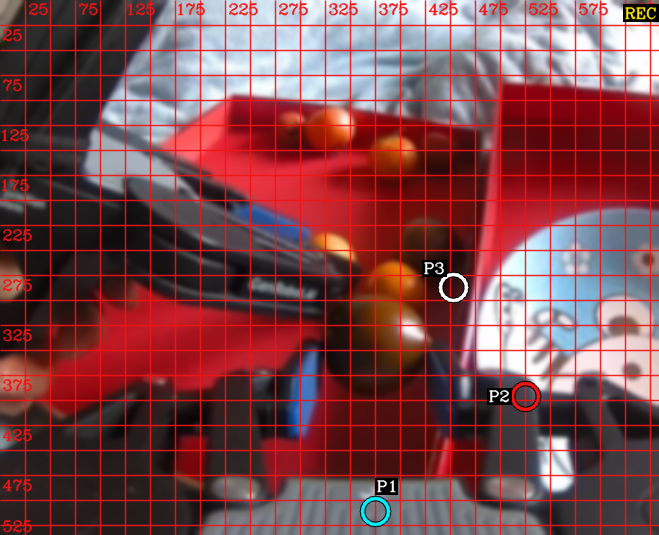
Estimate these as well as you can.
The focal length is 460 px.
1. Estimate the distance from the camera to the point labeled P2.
0.085 meters
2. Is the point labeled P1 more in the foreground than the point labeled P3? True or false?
true
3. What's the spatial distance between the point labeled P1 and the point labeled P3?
0.210 meters
